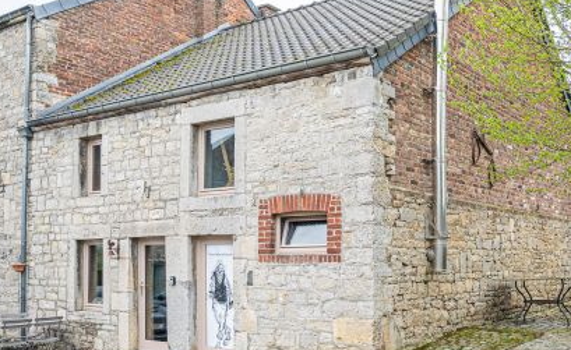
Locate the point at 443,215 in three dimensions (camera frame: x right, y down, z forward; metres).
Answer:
(2.18, 0.56, 9.44)

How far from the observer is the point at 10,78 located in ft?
46.1

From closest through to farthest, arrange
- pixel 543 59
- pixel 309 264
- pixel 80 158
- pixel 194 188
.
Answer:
pixel 543 59 → pixel 309 264 → pixel 194 188 → pixel 80 158

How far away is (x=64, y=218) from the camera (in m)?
12.7

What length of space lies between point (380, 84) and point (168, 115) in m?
3.85

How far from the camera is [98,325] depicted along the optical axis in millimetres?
11986

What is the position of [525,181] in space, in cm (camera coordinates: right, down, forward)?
(446, 14, 1252)

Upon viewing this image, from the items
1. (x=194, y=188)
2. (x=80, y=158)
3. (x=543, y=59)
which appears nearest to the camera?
(x=543, y=59)

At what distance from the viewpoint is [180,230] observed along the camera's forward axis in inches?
418

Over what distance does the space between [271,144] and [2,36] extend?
771cm

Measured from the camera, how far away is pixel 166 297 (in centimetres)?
1091

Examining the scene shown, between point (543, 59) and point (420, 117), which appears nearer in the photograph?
point (543, 59)

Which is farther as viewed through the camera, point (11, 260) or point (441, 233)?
point (11, 260)

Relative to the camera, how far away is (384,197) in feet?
28.0

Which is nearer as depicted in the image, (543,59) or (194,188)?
(543,59)

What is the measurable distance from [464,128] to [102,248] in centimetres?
647

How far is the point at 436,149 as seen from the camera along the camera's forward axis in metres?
9.54

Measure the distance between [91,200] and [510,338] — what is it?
7.20 metres

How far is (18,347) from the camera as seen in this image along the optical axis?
12.6 m

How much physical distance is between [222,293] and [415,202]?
318 centimetres

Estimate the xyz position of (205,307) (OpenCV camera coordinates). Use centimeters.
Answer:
(-116, 196, 1051)

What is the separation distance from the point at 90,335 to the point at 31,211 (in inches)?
110

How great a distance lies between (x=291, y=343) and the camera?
9.01 metres
